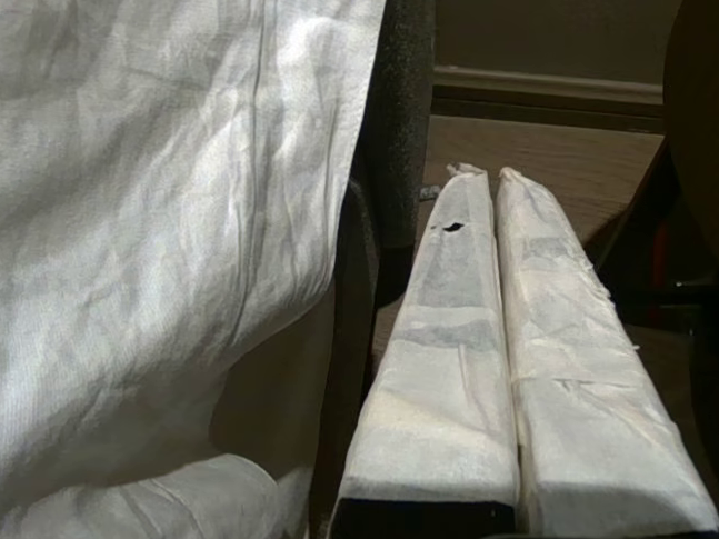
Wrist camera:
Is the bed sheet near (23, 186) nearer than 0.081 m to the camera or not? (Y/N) N.
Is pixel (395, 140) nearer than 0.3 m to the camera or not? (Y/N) N.
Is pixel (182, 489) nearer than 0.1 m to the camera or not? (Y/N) N.
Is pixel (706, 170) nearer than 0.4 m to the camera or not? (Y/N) Y.
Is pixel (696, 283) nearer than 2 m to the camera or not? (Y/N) Y.
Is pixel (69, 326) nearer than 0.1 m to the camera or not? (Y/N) N.
